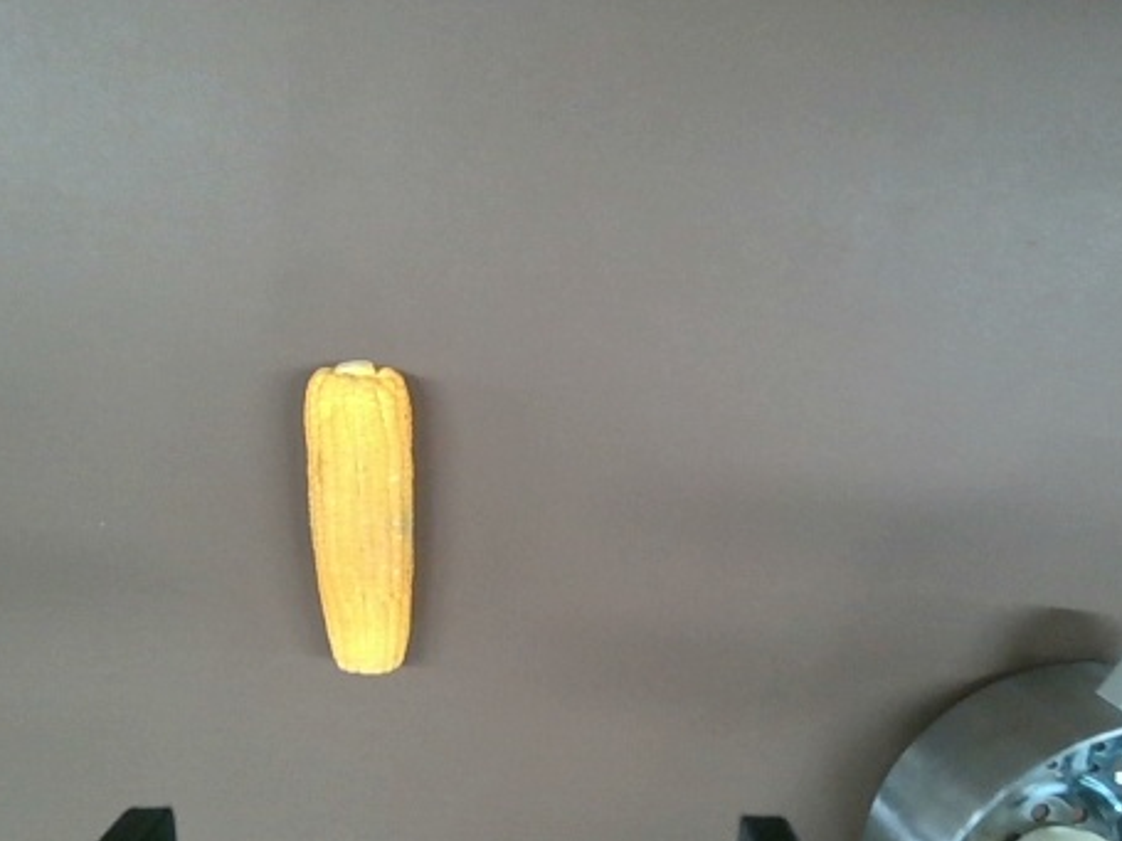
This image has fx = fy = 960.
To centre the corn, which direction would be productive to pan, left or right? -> Left
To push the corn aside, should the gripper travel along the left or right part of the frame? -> Left
